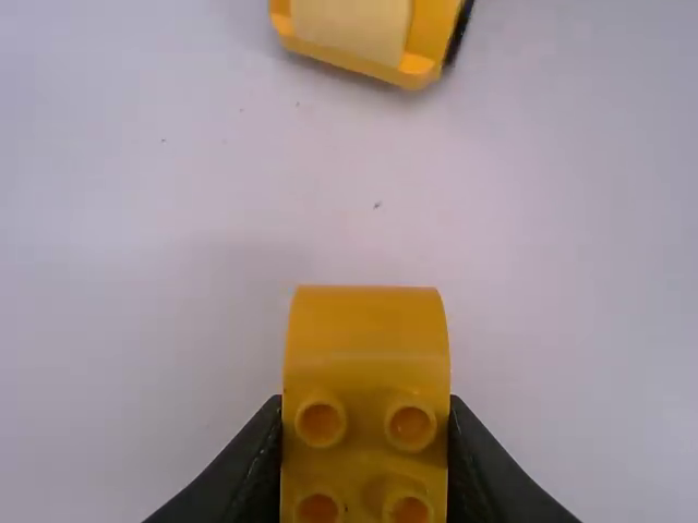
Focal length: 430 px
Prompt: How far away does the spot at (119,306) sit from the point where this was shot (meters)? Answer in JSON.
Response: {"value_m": 0.141}

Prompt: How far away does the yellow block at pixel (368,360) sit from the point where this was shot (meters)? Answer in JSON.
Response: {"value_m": 0.081}

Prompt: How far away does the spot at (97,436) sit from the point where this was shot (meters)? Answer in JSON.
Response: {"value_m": 0.138}

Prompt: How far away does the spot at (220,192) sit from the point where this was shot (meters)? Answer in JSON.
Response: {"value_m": 0.144}

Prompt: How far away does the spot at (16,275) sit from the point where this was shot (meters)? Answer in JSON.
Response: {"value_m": 0.144}

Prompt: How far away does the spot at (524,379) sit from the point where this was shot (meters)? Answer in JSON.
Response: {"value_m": 0.134}

